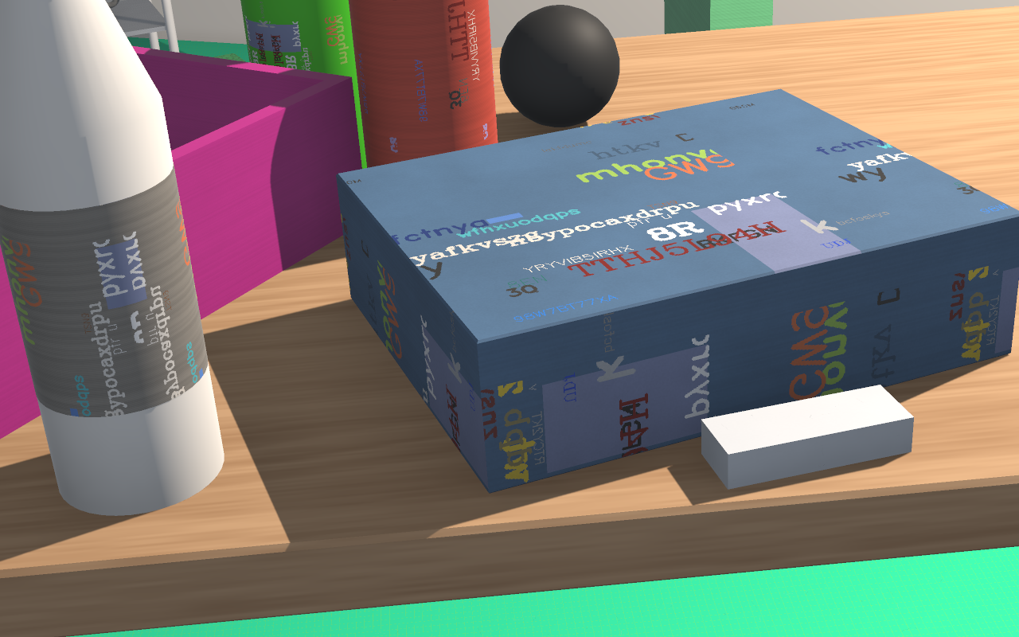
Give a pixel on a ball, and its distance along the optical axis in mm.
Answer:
(559,66), 796 mm

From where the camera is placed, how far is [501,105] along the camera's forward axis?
2.897ft

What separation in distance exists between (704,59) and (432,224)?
42.6 cm

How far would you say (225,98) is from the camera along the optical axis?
738 mm

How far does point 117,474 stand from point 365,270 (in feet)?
0.506

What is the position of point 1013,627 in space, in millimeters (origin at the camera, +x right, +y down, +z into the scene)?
(593, 363, 1706)

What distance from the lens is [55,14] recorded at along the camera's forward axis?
1.449 ft

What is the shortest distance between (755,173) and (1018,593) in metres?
1.334

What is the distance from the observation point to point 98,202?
1.499 ft

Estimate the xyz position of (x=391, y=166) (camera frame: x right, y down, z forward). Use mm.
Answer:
(-51, -66, 629)

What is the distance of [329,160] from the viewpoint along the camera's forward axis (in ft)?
2.288

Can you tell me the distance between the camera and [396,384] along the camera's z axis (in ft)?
1.901

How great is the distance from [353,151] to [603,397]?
0.258 m

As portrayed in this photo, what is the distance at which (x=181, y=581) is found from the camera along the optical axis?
488 millimetres

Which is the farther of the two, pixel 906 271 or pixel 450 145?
pixel 450 145

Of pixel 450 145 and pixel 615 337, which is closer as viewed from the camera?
pixel 615 337

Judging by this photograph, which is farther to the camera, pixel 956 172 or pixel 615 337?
pixel 956 172

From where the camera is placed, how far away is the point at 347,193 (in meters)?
0.612
